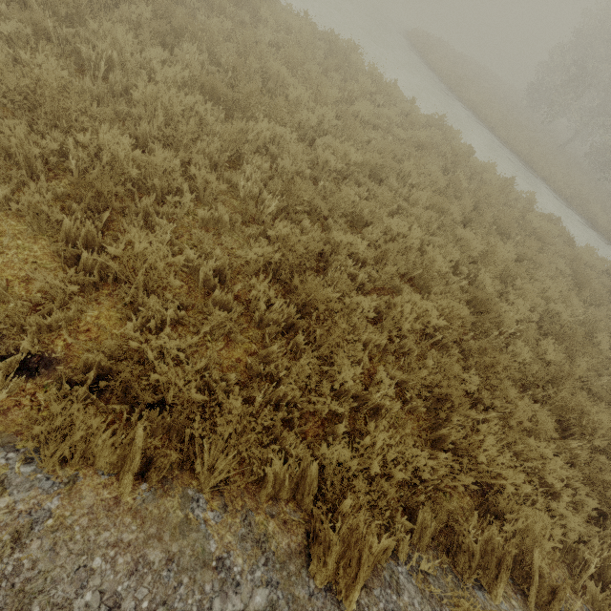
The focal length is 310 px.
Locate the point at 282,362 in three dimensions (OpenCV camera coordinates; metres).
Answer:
(-0.24, 0.58, 3.14)

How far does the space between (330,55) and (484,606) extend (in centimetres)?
1331

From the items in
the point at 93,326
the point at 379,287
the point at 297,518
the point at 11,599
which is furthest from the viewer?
the point at 379,287

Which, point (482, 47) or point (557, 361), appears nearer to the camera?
point (557, 361)

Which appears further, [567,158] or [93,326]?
[567,158]

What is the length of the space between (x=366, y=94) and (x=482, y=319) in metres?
7.02

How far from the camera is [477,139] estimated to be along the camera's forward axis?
15.8 metres

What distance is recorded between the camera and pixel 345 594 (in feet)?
6.97

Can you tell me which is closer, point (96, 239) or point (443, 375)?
point (96, 239)

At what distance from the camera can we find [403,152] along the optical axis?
810cm

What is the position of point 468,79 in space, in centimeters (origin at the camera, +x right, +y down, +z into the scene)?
(1087, -1508, 2041)

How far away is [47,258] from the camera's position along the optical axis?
2.97m

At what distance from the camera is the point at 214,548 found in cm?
203

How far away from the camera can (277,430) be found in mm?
2854

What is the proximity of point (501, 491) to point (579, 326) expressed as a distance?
622 centimetres

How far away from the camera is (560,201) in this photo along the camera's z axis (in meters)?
16.8

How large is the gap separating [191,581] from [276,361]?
5.84 feet

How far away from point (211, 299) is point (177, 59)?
199 inches

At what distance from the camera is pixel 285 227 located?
3.98m

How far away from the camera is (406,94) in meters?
14.1

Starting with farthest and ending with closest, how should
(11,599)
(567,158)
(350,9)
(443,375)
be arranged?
(567,158) > (350,9) > (443,375) > (11,599)

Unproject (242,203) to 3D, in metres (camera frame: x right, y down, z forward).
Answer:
(-0.96, -1.56, 4.68)

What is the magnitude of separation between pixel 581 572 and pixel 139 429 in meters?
5.29
